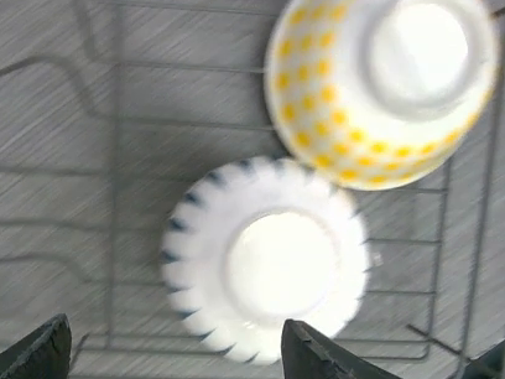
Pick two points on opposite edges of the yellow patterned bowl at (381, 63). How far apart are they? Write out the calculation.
Physical span: about 11.0 cm
Edge pixels: (265, 76), (495, 76)
Span in the image = 495 - 265 = 230 px
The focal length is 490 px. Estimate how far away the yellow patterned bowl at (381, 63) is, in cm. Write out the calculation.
Distance from the camera = focal length * physical span / span in the image = 490 * 11.0 / 230 = 23.4 cm
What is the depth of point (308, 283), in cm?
22.5
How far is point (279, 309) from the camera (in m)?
0.226
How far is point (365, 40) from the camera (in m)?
0.214
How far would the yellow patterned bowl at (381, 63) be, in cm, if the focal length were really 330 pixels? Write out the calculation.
Distance from the camera = focal length * physical span / span in the image = 330 * 11.0 / 230 = 15.8 cm
